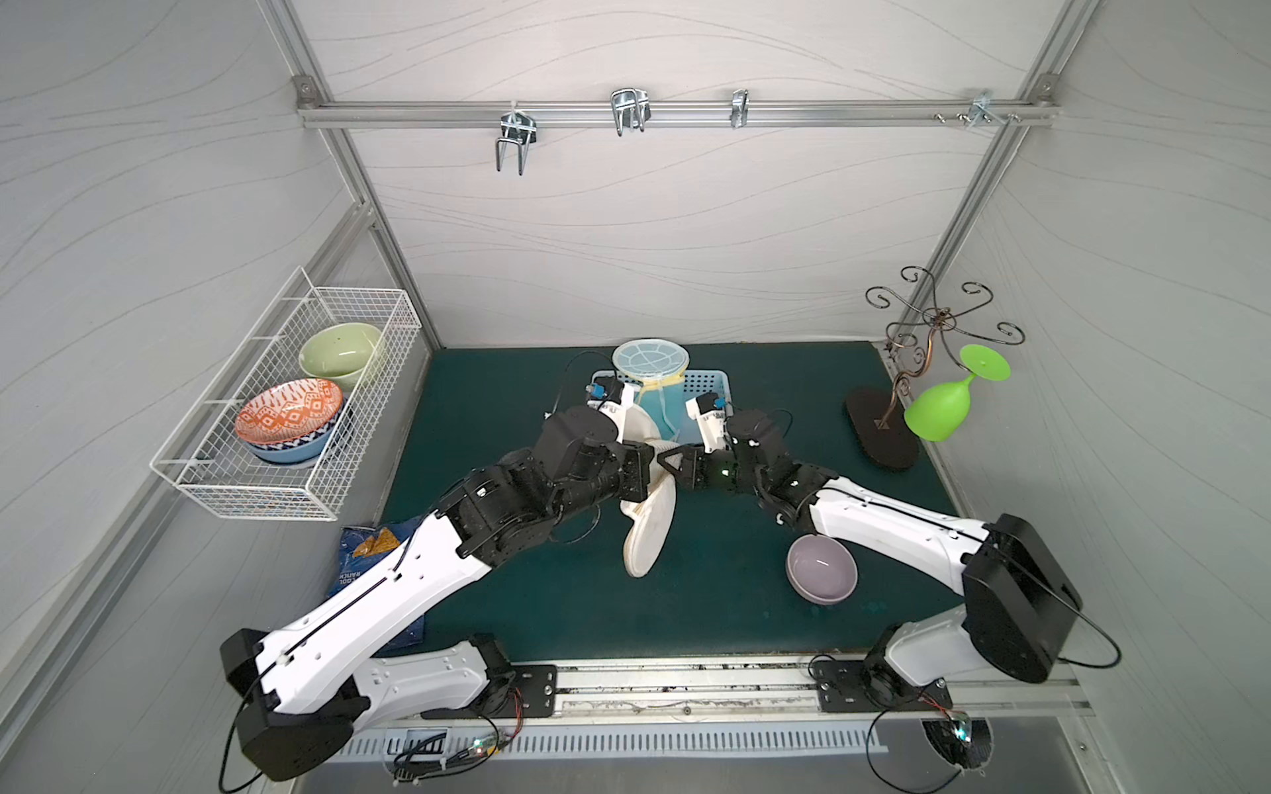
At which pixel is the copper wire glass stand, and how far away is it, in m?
(883, 425), 1.056 m
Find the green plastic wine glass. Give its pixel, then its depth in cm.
(939, 410), 81.5 cm
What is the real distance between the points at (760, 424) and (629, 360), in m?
0.516
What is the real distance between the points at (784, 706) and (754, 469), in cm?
40.3
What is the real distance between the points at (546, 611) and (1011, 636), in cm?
66.6
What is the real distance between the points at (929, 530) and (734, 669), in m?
0.447
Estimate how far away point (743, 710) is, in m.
0.743
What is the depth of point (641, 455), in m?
0.556
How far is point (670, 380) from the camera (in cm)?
103.9
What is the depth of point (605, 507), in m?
0.539
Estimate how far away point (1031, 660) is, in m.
0.426
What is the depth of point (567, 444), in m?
0.445
